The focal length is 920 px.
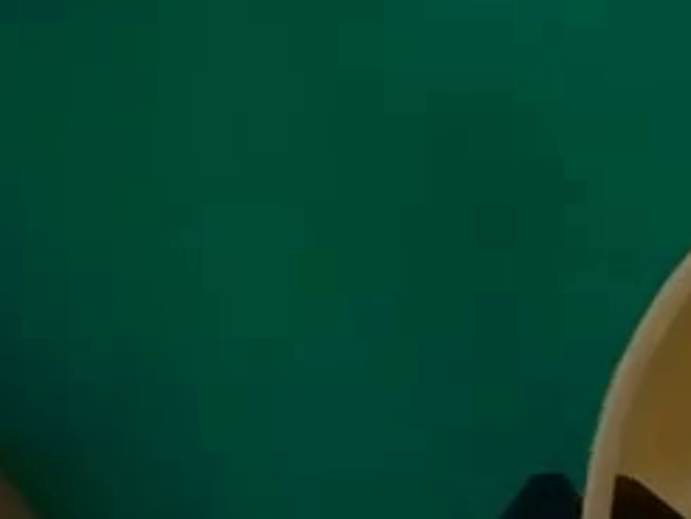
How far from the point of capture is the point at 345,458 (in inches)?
8.92

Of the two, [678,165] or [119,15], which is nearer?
[678,165]

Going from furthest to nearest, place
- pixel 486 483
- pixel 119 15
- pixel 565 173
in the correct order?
1. pixel 119 15
2. pixel 565 173
3. pixel 486 483

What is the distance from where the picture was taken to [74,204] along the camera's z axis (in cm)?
27.0

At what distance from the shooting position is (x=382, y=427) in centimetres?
22.9

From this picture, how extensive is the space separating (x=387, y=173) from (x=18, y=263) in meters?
0.103

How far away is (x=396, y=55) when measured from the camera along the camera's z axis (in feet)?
0.913

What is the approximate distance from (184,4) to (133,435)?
13.5cm

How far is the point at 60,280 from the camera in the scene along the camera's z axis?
10.21 inches

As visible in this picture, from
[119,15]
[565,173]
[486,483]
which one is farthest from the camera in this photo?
[119,15]

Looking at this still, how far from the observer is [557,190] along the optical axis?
0.826ft

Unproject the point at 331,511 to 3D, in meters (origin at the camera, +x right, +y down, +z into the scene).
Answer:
(-0.003, 0.062, 0.221)

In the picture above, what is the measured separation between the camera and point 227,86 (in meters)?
0.281

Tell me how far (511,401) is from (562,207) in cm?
5.8

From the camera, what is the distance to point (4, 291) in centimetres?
26.0

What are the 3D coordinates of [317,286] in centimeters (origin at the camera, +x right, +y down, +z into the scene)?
(-0.7, 0.8, 24.8)

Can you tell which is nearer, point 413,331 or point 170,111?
point 413,331

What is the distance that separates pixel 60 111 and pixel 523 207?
0.137m

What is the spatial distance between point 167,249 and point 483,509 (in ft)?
0.364

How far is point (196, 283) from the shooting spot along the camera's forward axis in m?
0.253

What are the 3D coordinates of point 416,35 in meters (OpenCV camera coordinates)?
(0.022, -0.066, 0.281)

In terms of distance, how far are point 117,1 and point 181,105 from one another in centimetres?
4.5
